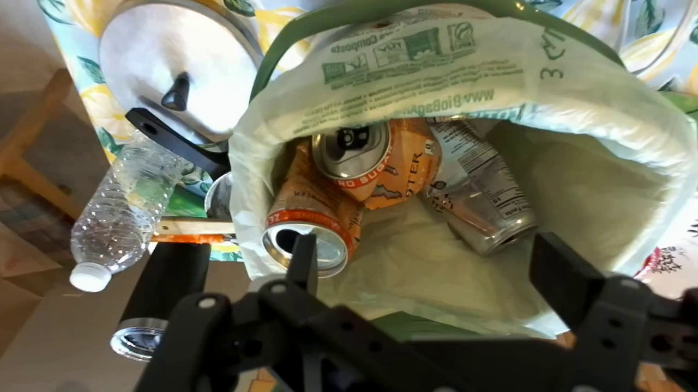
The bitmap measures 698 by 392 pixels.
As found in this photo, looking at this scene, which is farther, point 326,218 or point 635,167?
point 635,167

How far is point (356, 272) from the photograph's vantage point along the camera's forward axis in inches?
12.36

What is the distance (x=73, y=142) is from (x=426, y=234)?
1.47m

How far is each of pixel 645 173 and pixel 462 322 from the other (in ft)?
0.52

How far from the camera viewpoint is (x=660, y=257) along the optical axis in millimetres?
613

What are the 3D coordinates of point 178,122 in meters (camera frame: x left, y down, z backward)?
(0.183, -0.081, -0.423)

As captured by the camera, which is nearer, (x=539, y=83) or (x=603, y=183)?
(x=539, y=83)

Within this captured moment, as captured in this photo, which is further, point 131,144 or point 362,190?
point 131,144

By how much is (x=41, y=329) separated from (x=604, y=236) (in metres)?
1.71

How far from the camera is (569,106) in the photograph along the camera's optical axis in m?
0.21

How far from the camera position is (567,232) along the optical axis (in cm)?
31.7

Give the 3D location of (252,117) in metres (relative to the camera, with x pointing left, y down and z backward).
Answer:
(0.054, -0.044, -0.217)

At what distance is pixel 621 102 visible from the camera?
0.21 meters

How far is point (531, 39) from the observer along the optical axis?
0.681 ft

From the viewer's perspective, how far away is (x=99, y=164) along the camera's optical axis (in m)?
1.45

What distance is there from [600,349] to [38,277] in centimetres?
136.0

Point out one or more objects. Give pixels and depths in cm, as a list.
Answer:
- silvery can (482,190): 34.7 cm

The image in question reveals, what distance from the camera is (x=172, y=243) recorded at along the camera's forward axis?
0.54 m
